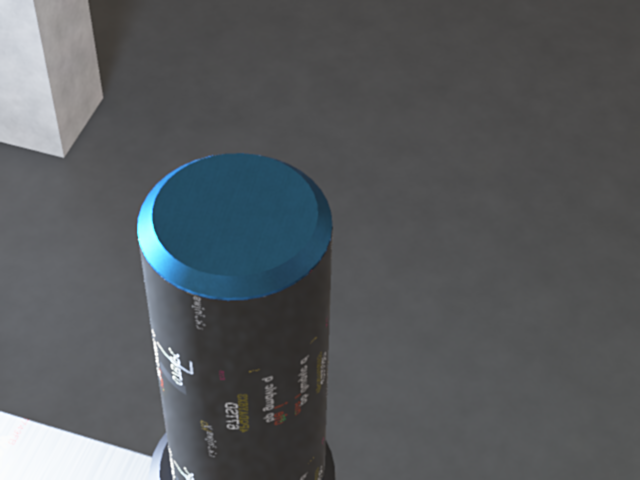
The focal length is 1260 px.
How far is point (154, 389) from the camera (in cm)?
167.5
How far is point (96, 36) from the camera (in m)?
2.150
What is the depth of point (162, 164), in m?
1.951
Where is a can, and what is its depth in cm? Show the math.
Location: (240, 316)
Edge pixels: (150, 316), (329, 316)
Size in pixels = 329 − 150 = 179 px
Actual size ≈ 5.1 cm
Depth = focal length × actual size ÷ size in pixels = 1260 × 5.1 ÷ 179 = 35.9 cm
